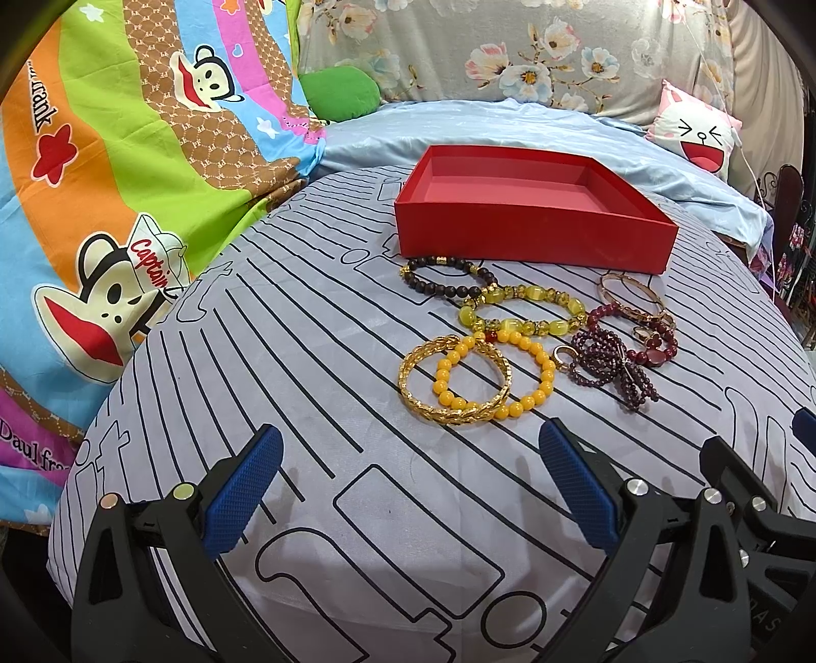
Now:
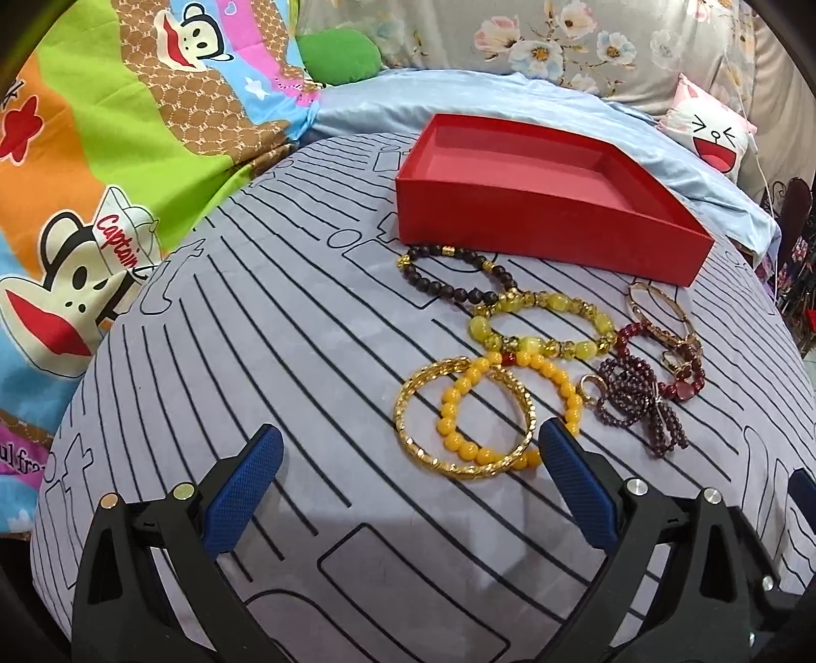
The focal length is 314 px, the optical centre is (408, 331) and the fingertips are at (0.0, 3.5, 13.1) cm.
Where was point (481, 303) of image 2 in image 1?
[467, 297]
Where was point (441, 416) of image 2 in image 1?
[435, 380]
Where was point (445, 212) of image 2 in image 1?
[439, 228]
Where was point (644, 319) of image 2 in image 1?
[615, 301]
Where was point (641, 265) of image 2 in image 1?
[614, 259]
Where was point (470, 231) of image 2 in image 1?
[460, 243]
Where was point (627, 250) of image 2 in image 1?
[600, 246]
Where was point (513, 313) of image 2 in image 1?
[496, 304]
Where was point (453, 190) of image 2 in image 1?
[444, 209]
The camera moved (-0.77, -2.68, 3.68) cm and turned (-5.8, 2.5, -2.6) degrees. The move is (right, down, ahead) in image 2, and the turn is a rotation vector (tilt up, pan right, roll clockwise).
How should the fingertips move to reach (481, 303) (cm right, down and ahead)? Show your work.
In image 1: (467, 297)
Lens distortion: small
With the camera's turn undone = (467, 297) rotated by (5.8, -2.5, 2.6) degrees = (456, 267)
Shift in y = 267 − 303 = -36 px
Pixels from centre = 267 − 331 = -64 px
Depth = (focal length × move down − pixels from centre × move ahead) ÷ shift = (314 × (-2.68) − (-64) × 3.68) ÷ (-36) = (-841.52 − (-235.52)) ÷ (-36) = -606 ÷ (-36) = 16.8 cm
Right of the camera = (x − centre x) × depth ÷ focal length = (481 − 408) × 16.8 ÷ 314 = 3.9 cm
Down from the camera = (y − centre y) × depth ÷ focal length = (303 − 331) × 16.8 ÷ 314 = -1.5 cm
From the fingertips = (right, down, depth) − fingertips = (3.9, -1.5, 16.8) − (0.0, 3.5, 13.1) = (3.9, -5.0, 3.7) cm
Between the fingers? no
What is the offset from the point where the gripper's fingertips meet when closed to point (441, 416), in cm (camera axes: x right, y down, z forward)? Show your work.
In image 1: (435, 380)
Lens distortion: small
With the camera's turn undone = (435, 380) rotated by (5.8, -2.5, 2.6) degrees = (420, 349)
Shift in y = 349 − 416 = -67 px
Pixels from centre = 349 − 331 = 18 px
Depth = (focal length × move down − pixels from centre × move ahead) ÷ shift = (314 × (-2.68) − 18 × 3.68) ÷ (-67) = (-841.52 − 66.24) ÷ (-67) = -907.76 ÷ (-67) = 13.5 cm
Right of the camera = (x − centre x) × depth ÷ focal length = (441 − 408) × 13.5 ÷ 314 = 1.4 cm
Down from the camera = (y − centre y) × depth ÷ focal length = (416 − 331) × 13.5 ÷ 314 = 3.7 cm
From the fingertips = (right, down, depth) − fingertips = (1.4, 3.7, 13.5) − (0.0, 3.5, 13.1) = (1.4, 0.2, 0.4) cm
Between the fingers? yes
